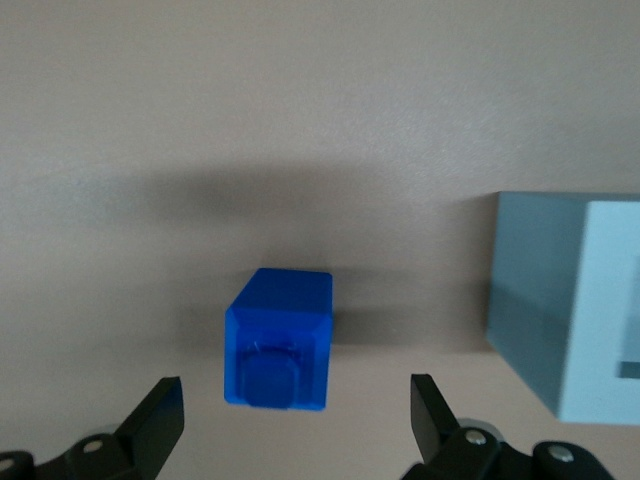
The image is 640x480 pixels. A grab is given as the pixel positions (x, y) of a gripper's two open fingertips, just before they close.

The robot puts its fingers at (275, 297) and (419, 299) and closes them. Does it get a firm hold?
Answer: No

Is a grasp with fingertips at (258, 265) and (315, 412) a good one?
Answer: Yes

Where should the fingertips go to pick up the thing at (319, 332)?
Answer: [[213, 337], [353, 344]]

